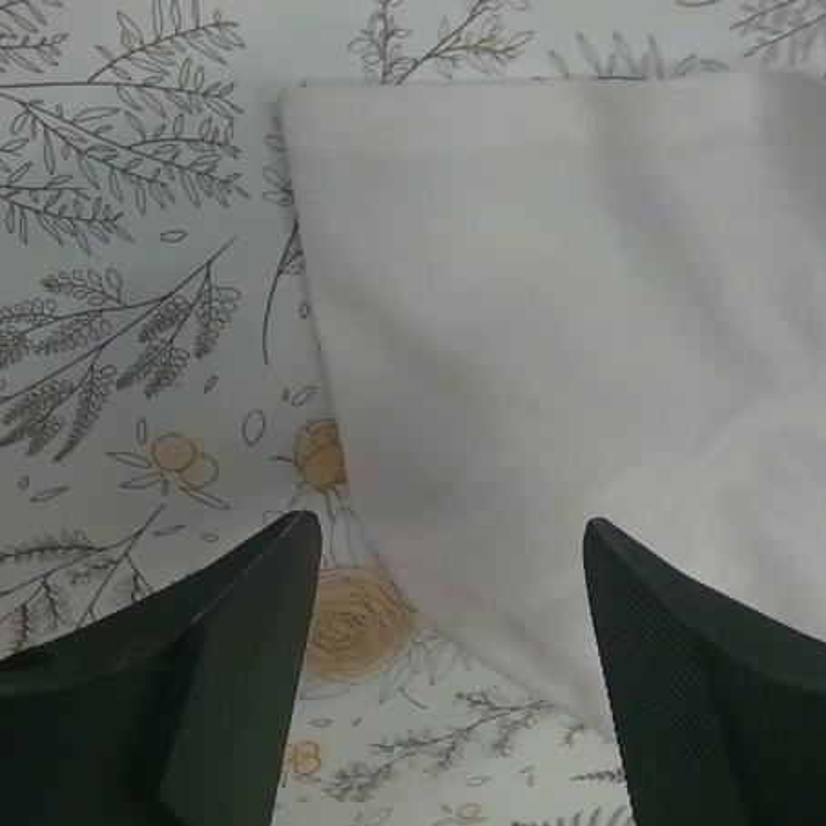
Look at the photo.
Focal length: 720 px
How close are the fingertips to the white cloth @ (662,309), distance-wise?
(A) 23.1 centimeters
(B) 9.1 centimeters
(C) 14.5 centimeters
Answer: (B) 9.1 centimeters
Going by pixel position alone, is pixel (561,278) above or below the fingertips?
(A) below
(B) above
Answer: (B) above
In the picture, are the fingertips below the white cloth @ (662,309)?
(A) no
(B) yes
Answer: (B) yes
